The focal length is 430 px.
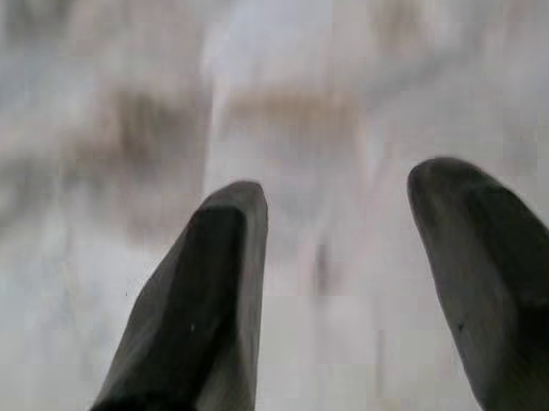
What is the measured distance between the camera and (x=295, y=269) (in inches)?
30.94

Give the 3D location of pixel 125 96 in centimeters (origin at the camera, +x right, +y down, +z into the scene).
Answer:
(-35.0, -25.6, 101.9)

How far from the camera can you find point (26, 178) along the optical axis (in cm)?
96.2

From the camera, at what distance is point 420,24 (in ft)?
3.23

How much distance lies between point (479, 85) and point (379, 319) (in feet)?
1.79

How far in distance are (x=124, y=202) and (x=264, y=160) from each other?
302 millimetres

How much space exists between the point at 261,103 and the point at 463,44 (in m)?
0.48

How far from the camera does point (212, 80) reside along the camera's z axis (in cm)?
100.1

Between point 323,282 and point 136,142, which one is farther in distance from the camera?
point 136,142

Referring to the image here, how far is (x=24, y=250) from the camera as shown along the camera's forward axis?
895 mm

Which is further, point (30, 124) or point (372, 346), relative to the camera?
point (30, 124)

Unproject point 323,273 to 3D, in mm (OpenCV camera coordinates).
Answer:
(88, 125, 775)

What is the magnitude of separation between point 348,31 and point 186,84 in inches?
15.96

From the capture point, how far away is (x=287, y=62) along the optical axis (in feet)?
3.26

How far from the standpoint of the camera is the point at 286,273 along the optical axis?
784 millimetres

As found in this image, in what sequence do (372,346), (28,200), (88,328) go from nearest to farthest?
1. (372,346)
2. (88,328)
3. (28,200)

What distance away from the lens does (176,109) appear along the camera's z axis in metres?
0.98

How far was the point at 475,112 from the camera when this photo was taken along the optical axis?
864mm

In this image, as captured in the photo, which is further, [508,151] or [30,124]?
[30,124]

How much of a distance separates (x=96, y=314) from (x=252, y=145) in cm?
44.8

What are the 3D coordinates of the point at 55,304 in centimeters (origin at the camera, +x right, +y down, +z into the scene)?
(-42.3, 19.2, 84.0)

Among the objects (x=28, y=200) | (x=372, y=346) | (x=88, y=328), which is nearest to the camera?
(x=372, y=346)

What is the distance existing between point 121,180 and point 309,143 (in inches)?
15.94
